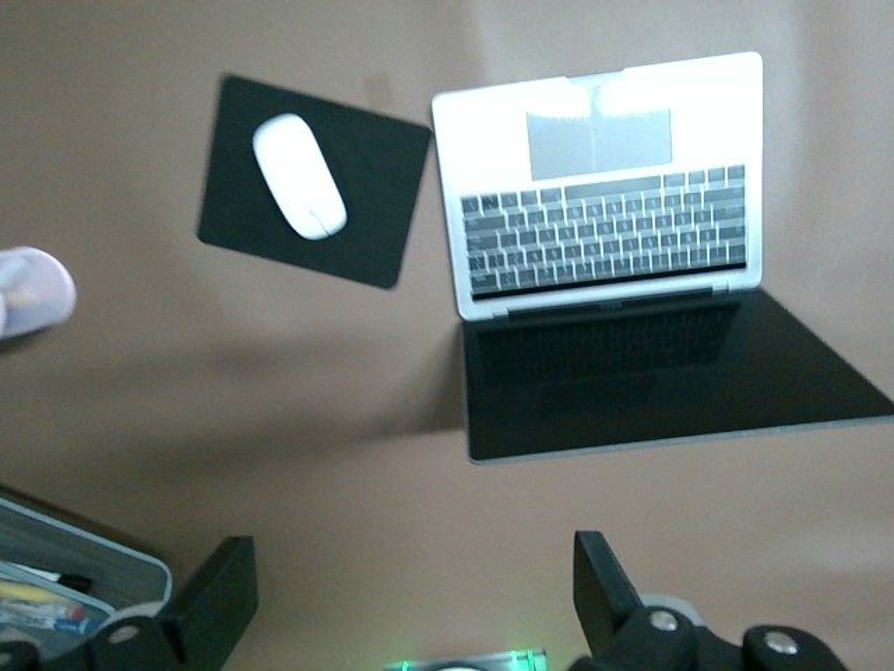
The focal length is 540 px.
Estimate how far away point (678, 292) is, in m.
0.54
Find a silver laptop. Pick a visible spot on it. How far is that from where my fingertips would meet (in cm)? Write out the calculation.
Where the fingertips would meet: at (417, 546), depth: about 16.4 cm
Silver laptop: at (601, 188), depth: about 51.4 cm
Ahead = object depth - fingertip depth = 51.4 - 16.4 = 35.0 cm
Right of the fingertips: about 15.3 cm
Down from the fingertips: about -20.8 cm
Total distance = sqrt(ahead^2 + right^2 + down^2) = sqrt(35.0^2 + 15.3^2 + (-20.8)^2) = 43.5 cm
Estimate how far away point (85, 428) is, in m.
0.58
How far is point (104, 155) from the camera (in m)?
0.52
